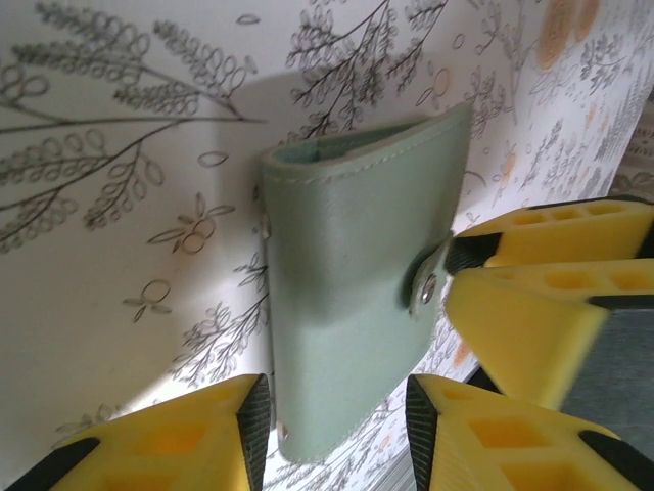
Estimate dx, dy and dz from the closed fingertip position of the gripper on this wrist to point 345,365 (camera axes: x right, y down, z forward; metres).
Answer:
(0.003, 0.001, 0.025)

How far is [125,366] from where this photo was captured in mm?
86

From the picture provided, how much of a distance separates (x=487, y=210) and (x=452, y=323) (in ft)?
0.37

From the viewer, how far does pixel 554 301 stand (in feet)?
0.29

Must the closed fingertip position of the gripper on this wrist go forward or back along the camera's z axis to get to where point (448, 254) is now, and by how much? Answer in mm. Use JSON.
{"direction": "forward", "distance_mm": 44}

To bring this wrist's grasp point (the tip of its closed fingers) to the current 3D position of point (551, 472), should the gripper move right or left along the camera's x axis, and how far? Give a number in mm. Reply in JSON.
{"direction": "right", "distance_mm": 31}

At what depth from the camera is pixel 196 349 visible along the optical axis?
9.9 centimetres

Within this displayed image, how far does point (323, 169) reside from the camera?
80 mm

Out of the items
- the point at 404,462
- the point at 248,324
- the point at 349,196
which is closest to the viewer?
the point at 349,196

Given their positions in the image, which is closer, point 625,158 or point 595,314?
point 595,314

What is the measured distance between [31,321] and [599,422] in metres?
0.12

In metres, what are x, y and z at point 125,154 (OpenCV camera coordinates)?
(-0.036, -0.016, 0.069)

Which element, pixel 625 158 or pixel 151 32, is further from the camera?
pixel 625 158

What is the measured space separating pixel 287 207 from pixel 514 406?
58 millimetres

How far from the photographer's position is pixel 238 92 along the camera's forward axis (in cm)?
8.0

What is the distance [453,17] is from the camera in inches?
4.81

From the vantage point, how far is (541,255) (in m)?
0.13

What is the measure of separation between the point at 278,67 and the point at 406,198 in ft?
0.14

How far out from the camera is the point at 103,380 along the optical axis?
84 millimetres

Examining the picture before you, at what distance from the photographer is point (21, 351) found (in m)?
0.07

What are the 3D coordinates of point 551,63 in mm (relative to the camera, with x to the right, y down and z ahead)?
(109, -90, 195)

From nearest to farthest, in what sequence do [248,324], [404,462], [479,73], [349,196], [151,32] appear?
[151,32]
[349,196]
[248,324]
[479,73]
[404,462]

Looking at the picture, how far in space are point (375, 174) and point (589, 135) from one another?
30.0cm

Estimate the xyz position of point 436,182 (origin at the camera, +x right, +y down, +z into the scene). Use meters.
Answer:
(0.030, -0.018, 0.111)

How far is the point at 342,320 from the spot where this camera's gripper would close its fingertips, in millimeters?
19

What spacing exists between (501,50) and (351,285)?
0.12 meters
